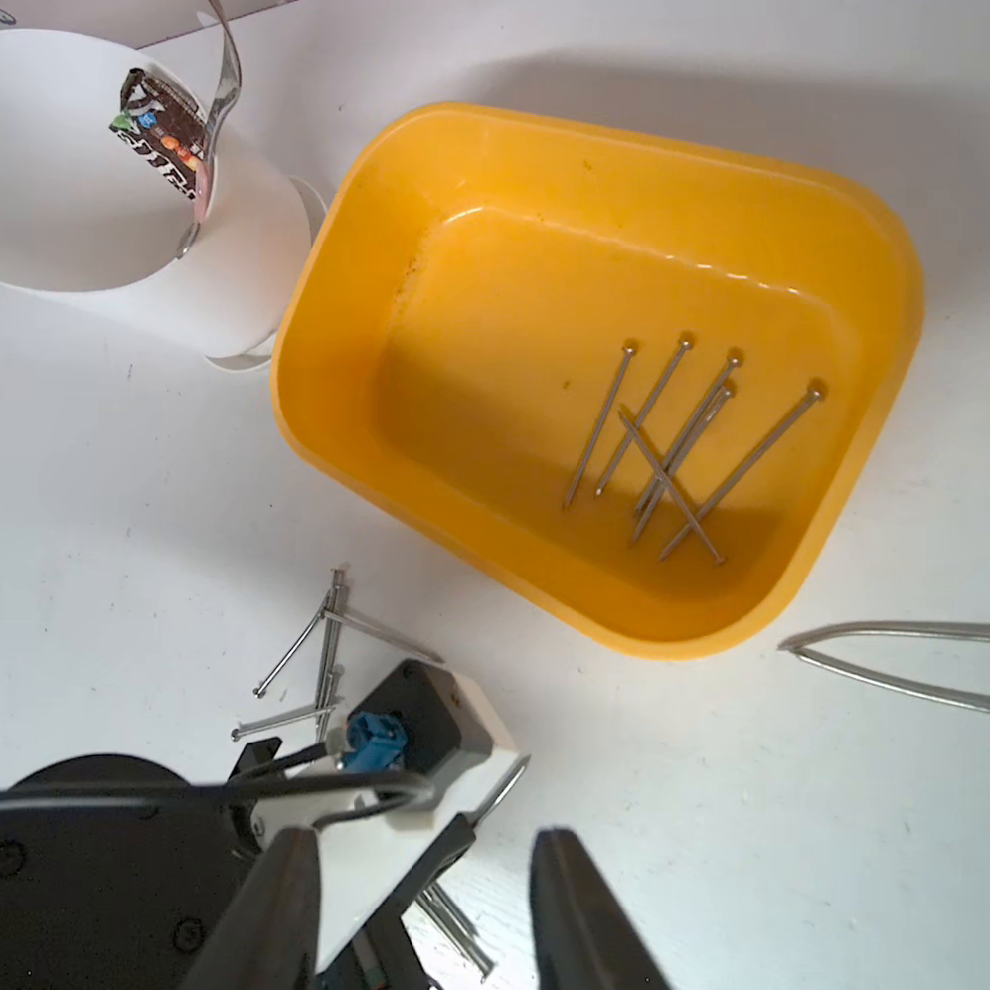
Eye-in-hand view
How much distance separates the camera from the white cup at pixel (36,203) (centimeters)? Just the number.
33.7
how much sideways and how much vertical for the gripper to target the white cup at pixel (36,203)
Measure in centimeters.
left 19.5 and up 5.4
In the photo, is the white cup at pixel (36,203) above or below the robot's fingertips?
above
